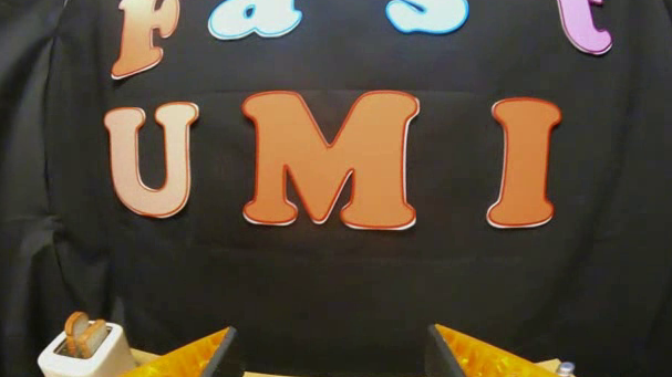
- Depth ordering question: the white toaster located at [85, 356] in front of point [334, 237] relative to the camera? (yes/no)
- yes
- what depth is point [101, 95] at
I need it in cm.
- 81.2 centimetres
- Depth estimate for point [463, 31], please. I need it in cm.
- 67.8 centimetres
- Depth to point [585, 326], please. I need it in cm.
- 71.9 centimetres
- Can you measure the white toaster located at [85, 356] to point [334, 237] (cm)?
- 58.5 centimetres
